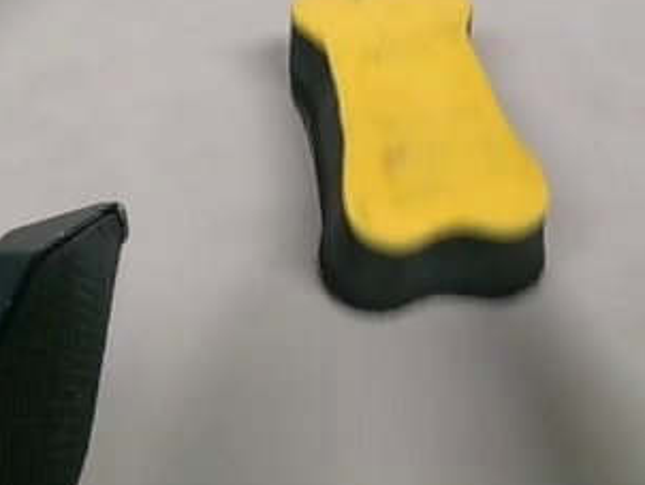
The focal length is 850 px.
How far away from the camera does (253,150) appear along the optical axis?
6.53 inches

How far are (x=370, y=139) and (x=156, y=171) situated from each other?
0.04 meters

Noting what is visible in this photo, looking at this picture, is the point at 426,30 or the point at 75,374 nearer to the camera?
the point at 75,374

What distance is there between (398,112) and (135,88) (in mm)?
63

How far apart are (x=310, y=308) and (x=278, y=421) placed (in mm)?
23

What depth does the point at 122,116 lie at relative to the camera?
0.558 feet

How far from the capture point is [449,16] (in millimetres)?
165

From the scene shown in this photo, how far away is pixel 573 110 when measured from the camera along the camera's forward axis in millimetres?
177

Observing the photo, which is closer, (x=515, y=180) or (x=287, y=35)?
(x=515, y=180)

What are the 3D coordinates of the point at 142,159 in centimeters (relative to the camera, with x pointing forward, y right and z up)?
(16.2, -3.5, 1.6)

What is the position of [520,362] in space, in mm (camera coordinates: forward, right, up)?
(135, 31, -19)

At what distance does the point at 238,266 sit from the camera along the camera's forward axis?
146mm

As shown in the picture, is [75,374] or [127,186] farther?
[127,186]

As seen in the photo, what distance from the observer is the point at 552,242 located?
0.505 feet

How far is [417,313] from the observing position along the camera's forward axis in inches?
5.55

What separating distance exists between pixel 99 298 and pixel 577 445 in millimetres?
72

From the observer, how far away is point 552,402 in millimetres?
130
